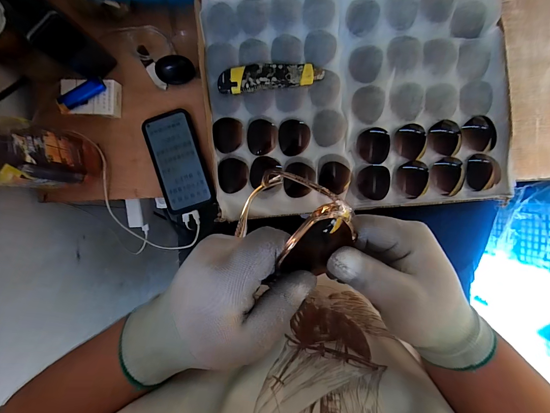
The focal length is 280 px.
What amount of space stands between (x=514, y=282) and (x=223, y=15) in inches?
29.89

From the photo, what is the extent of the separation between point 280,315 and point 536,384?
0.722 ft

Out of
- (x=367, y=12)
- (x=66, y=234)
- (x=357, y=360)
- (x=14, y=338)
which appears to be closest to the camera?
(x=357, y=360)

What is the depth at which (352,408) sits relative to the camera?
0.691ft

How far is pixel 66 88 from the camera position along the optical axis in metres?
0.47

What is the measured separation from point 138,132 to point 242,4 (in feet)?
0.87

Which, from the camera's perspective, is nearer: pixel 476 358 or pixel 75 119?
pixel 476 358

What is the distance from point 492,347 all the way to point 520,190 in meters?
0.53

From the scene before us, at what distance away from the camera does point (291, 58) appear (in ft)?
1.41

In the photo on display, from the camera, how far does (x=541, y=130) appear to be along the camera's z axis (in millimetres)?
444

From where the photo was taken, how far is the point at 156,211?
563 millimetres

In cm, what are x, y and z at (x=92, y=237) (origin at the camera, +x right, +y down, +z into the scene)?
(-41.9, 7.0, 63.5)

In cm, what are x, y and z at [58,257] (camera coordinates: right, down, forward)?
(-43.6, 10.3, 55.6)

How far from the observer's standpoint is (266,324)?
176mm

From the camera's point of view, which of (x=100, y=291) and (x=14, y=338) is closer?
(x=14, y=338)

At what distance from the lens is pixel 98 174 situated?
46.8 centimetres

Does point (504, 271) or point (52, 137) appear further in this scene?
point (504, 271)

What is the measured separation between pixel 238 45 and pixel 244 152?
0.551ft

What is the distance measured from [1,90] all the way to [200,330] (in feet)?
1.74

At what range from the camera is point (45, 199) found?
1.611ft

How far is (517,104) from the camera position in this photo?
446 mm

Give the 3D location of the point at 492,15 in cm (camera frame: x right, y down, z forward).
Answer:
(32.0, -28.1, 40.7)

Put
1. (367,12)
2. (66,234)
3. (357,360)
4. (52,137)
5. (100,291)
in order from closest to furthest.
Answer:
(357,360) → (52,137) → (367,12) → (66,234) → (100,291)
